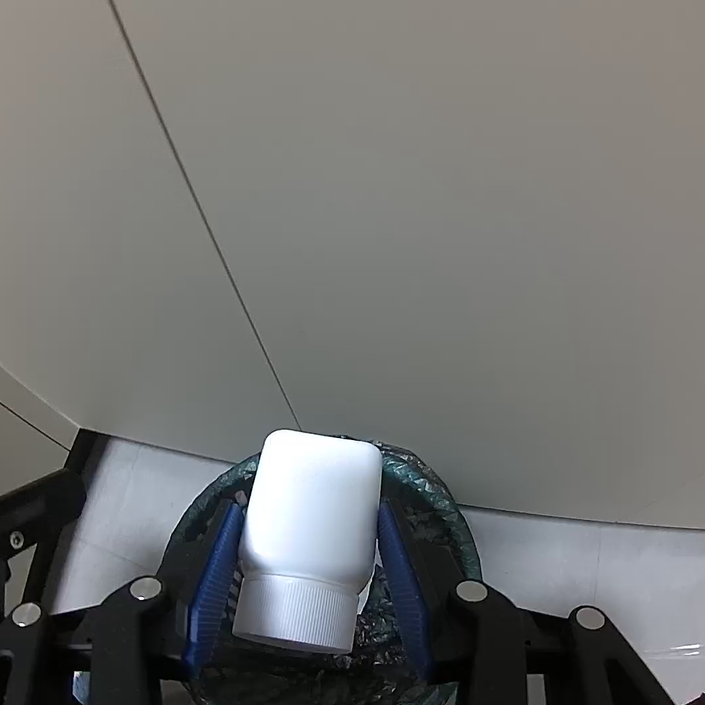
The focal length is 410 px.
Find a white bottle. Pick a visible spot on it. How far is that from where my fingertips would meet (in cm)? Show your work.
Where the fingertips would meet: at (317, 524), depth: about 12.9 cm
White bottle: at (308, 540), depth: about 11.3 cm
Forward = object depth - fingertip depth = 11.3 - 12.9 = -1.6 cm
Right of the fingertips: about -0.3 cm
Down from the fingertips: about 0.0 cm
Distance = sqrt(forward^2 + right^2 + down^2) = sqrt((-1.6)^2 + (-0.3)^2 + 0.0^2) = 1.6 cm
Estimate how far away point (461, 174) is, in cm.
11.9
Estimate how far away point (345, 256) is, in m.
0.17
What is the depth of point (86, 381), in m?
0.41
